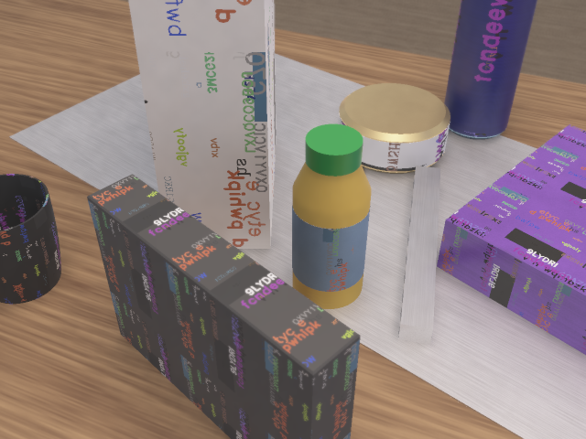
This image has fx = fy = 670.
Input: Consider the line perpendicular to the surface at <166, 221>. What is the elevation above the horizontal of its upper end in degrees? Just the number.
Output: 90
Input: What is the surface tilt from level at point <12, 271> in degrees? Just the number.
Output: 85
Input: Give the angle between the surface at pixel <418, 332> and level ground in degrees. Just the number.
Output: 90
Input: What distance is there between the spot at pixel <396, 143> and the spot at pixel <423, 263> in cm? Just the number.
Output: 11.0
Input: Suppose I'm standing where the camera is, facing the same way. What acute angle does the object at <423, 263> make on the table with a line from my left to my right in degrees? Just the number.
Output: 79
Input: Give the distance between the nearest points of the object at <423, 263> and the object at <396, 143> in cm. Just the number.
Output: 0.5
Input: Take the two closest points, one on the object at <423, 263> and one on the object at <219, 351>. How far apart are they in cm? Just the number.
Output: 8.3
